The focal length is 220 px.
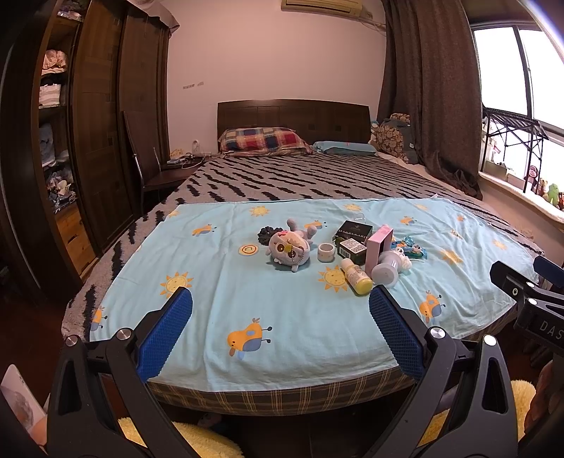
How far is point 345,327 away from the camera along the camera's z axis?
27.3 centimetres

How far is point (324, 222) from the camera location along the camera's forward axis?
569 mm

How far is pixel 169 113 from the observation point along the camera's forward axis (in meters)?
1.732

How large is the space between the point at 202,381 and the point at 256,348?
0.293 ft

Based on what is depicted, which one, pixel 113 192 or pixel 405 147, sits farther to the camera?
pixel 405 147

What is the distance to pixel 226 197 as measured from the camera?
760mm

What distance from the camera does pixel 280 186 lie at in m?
0.888

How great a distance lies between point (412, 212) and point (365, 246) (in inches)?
12.52

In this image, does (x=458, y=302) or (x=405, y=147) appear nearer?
(x=458, y=302)

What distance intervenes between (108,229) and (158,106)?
1258 mm

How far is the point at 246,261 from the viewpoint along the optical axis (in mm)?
415

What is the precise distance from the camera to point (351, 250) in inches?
15.68

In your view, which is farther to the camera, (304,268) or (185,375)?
(304,268)

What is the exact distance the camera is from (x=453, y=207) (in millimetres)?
698

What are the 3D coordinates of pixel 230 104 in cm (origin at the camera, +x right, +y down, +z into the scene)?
(-48.1, -113.6, 173.5)

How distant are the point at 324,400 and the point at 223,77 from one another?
7.427ft

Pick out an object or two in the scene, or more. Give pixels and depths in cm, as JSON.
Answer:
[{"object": "yellow-capped bottle", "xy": [356, 277], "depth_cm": 33.2}, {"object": "bed", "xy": [282, 394], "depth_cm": 22.8}, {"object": "black box", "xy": [352, 231], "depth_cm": 47.6}, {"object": "grey plush toy", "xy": [290, 250], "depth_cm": 38.3}, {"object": "light blue sheet", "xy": [246, 302], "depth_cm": 31.9}]

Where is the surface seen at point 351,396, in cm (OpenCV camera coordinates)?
(10.5, 25.9, 24.5)
